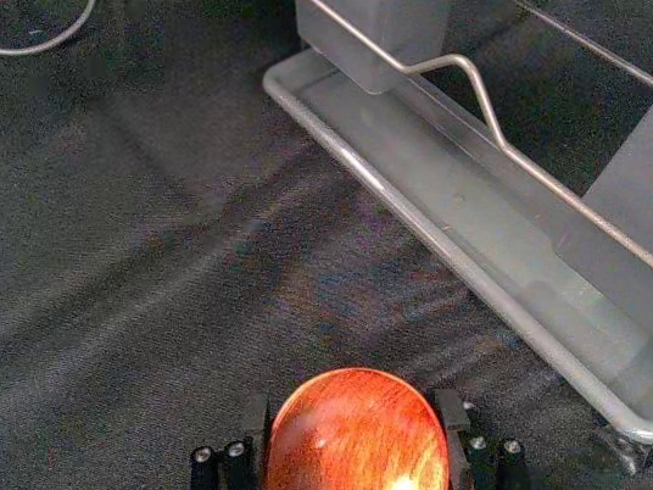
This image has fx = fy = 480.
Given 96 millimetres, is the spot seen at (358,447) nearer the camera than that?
nope
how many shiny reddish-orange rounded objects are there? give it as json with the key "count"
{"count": 1}
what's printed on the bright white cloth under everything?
the cloth is actually black or very dark grey, not white, and there's no print visible on it.
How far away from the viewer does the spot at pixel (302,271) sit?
approximately 218 millimetres
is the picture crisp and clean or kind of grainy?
it's kind of grainy, with noise showing in the dark areas.
